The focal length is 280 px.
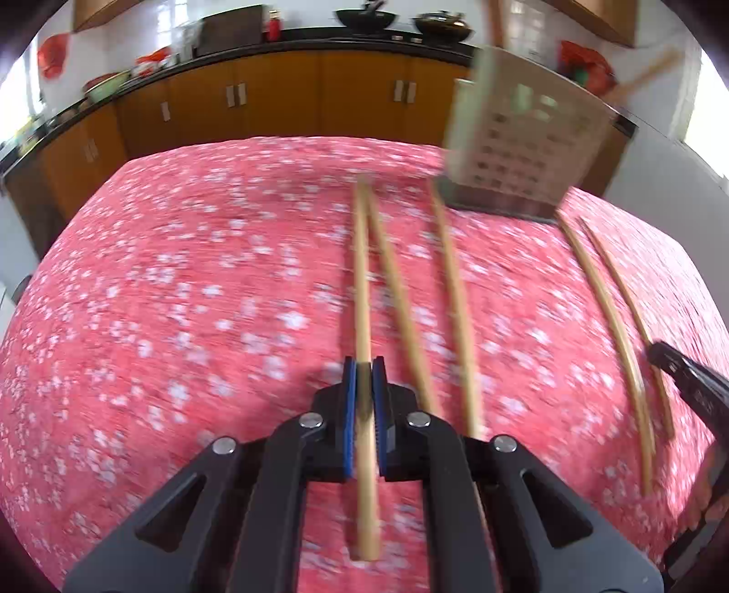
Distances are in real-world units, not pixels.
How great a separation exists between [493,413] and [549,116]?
21.5 cm

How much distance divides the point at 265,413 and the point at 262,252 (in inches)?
4.16

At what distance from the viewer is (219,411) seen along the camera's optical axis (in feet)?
0.367

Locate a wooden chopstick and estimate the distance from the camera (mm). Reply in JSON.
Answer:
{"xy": [361, 274], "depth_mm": 167}

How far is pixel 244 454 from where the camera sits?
0.215 feet

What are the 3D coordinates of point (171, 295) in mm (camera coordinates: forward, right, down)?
(149, -123, -2)

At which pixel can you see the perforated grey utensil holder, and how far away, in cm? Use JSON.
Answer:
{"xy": [523, 146], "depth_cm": 17.4}

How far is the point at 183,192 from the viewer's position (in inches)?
8.68

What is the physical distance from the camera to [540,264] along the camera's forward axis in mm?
195

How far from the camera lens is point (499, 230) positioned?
0.709 ft

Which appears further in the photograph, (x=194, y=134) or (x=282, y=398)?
(x=194, y=134)

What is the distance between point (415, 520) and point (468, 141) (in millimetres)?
240

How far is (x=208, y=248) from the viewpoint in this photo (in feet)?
0.576

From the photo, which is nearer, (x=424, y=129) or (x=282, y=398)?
(x=282, y=398)

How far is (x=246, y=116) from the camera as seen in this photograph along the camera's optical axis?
1042 mm

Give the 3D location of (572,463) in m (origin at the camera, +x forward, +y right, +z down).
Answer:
(0.102, 0.115, 0.091)

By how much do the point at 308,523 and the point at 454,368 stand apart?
0.103 metres

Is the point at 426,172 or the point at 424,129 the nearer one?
the point at 426,172

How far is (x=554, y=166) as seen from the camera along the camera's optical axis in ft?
0.606
